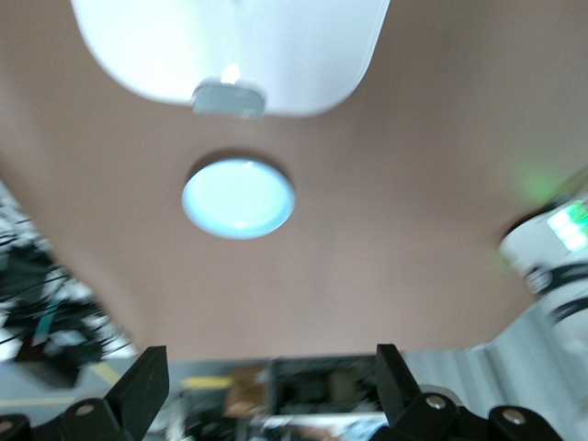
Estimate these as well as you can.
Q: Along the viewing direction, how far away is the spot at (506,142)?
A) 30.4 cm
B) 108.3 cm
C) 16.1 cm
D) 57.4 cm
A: D
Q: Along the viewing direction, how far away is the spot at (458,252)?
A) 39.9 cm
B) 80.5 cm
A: B
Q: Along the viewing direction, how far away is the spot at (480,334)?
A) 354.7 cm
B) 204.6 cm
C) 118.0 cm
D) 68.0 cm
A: C
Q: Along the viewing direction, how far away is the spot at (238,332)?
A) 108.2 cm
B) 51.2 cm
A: A
